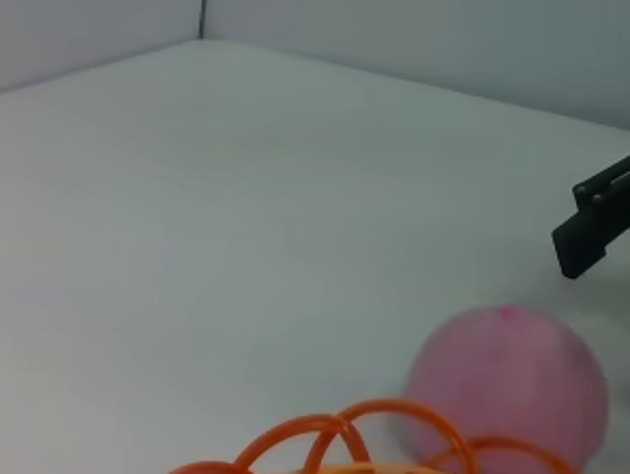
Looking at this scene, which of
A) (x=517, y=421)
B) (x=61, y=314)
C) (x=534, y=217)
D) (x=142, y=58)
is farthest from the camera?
(x=142, y=58)

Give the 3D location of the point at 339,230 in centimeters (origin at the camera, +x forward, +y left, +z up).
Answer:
(55.7, -1.0, 0.3)

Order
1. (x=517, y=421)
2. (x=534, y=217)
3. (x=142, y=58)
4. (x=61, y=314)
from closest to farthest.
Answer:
(x=517, y=421)
(x=61, y=314)
(x=534, y=217)
(x=142, y=58)

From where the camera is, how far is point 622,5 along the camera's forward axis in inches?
29.34

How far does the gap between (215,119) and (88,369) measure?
0.29m

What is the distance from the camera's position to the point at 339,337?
459 millimetres

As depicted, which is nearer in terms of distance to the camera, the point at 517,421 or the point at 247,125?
the point at 517,421

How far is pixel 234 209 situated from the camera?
0.56 metres

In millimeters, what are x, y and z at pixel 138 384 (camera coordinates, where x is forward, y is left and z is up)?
(411, 54, -46)

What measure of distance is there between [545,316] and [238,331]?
0.12m

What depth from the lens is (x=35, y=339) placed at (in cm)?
43.3

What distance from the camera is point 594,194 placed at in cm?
42.7

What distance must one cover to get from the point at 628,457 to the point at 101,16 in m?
0.44

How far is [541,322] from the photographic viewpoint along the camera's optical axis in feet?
1.23

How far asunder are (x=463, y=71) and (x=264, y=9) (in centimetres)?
13.3

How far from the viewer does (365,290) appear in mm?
499

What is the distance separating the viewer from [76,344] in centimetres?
43.3

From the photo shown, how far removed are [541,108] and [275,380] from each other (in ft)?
1.33

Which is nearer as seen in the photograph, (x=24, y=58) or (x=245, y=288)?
(x=245, y=288)

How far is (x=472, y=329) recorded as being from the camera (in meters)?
0.38

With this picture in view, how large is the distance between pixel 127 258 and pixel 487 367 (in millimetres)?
183

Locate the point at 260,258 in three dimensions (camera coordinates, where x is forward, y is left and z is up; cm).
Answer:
(51.6, 2.1, -0.8)

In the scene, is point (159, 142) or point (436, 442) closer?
point (436, 442)
